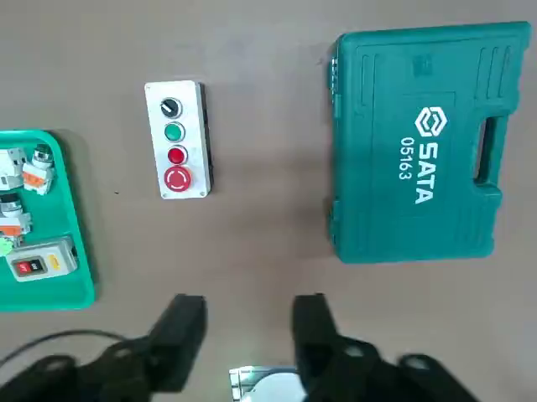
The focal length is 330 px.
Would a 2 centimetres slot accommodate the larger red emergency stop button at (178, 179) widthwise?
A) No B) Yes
A)
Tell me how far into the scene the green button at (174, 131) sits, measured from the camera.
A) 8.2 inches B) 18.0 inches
B)
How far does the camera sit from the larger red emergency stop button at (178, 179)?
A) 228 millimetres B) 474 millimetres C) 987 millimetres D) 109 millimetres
B)
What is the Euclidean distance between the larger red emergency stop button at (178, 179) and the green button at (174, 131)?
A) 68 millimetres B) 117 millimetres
A)
